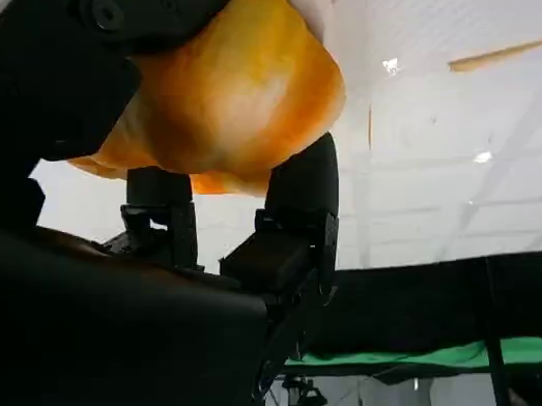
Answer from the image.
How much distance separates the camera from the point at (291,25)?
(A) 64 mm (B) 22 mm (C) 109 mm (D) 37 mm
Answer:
(C) 109 mm
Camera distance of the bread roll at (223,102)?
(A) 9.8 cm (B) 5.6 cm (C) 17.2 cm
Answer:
(A) 9.8 cm
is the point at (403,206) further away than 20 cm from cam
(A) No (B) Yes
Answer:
(B) Yes
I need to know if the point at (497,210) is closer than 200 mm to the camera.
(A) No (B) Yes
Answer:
(A) No
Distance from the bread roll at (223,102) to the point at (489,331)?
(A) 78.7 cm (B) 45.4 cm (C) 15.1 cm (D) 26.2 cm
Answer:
(A) 78.7 cm
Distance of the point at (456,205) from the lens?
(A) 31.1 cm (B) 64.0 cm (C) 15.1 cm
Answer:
(A) 31.1 cm
